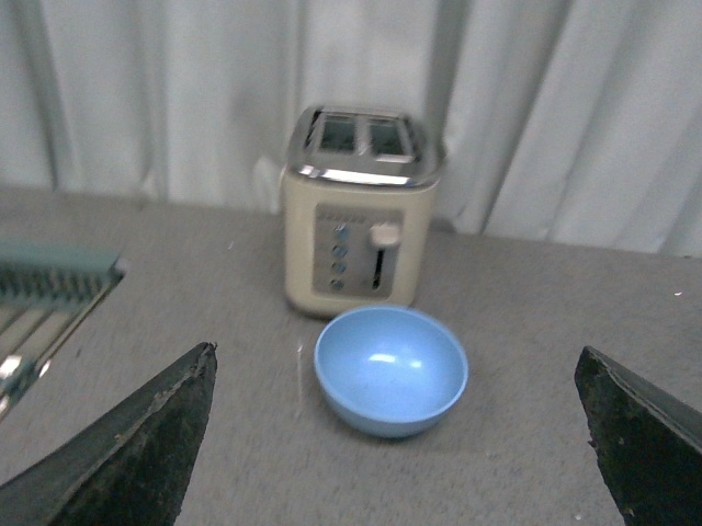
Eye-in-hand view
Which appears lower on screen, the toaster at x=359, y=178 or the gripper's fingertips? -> The gripper's fingertips.
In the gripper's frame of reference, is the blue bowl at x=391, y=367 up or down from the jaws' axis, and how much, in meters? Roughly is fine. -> Down: 0.24 m.
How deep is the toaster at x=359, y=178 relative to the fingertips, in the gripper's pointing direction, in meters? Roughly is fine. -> 0.30 m.
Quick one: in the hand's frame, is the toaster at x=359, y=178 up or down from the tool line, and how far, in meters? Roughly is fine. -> Down: 0.06 m.
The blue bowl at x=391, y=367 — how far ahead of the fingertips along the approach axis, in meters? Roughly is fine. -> 0.26 m.
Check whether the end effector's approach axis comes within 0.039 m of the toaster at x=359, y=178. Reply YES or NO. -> NO.
